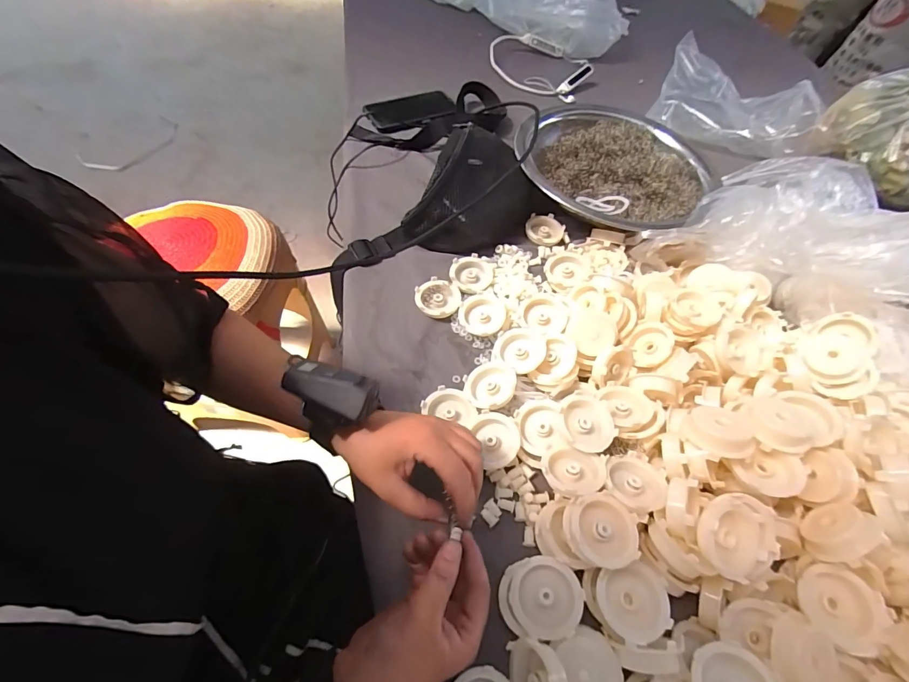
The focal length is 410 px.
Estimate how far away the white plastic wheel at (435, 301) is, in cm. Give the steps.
Edges: (414, 298), (462, 298)
Actual size ~ 5.8 cm
Size in the image = 462 - 414 = 48 px
Depth = focal length * actual size / size in the image = 410 * 5.8 / 48 = 49.5 cm
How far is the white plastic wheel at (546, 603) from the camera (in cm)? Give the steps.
Edges: (543, 555), (543, 641)
Actual size ~ 6.7 cm
Size in the image = 641 - 555 = 86 px
Depth = focal length * actual size / size in the image = 410 * 6.7 / 86 = 31.9 cm
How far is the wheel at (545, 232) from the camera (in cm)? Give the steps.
Edges: (525, 229), (565, 229)
Actual size ~ 5.7 cm
Size in the image = 565 - 525 = 40 px
Depth = focal length * actual size / size in the image = 410 * 5.7 / 40 = 58.4 cm
